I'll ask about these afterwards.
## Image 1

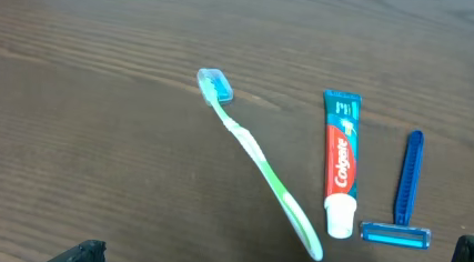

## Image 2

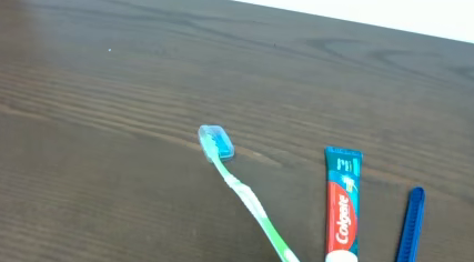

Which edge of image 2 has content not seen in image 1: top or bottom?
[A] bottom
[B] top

[B]

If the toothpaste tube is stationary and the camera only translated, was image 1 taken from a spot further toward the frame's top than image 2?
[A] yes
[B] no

[B]

